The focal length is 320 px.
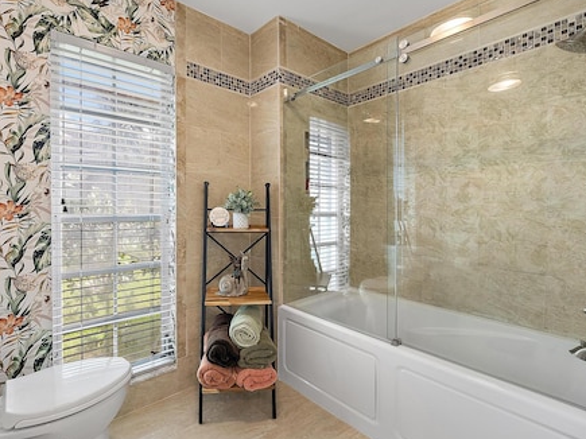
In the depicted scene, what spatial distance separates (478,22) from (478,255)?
4.04 feet

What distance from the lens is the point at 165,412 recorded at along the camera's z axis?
1.74 metres

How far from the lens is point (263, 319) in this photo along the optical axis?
6.65 ft

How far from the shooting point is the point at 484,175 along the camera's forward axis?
6.71ft

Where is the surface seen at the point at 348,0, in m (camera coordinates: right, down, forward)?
(0.32, -1.36, 2.02)

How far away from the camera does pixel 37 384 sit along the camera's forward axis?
1.20m

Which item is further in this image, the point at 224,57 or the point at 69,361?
the point at 224,57

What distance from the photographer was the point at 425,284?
2.09 m

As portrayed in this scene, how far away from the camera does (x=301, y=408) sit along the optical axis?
191 centimetres

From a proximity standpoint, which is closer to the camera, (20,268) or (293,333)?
(20,268)

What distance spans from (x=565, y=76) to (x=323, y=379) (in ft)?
6.64

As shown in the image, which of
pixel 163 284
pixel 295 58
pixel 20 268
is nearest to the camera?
pixel 20 268

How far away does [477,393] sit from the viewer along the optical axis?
1.39 meters

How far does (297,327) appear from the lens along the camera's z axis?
2097 millimetres

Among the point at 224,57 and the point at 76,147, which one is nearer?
the point at 76,147

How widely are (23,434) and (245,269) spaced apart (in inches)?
50.1

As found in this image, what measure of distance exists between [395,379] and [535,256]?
3.29 ft

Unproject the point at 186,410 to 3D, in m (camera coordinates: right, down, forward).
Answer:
(-0.63, 1.11, 1.78)

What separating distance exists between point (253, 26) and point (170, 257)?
1.71 meters

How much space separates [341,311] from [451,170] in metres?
1.13

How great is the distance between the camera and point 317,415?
186cm

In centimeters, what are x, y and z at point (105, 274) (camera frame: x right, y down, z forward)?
(-106, 31, 164)

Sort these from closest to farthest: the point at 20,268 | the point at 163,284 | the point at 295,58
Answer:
the point at 20,268 < the point at 163,284 < the point at 295,58
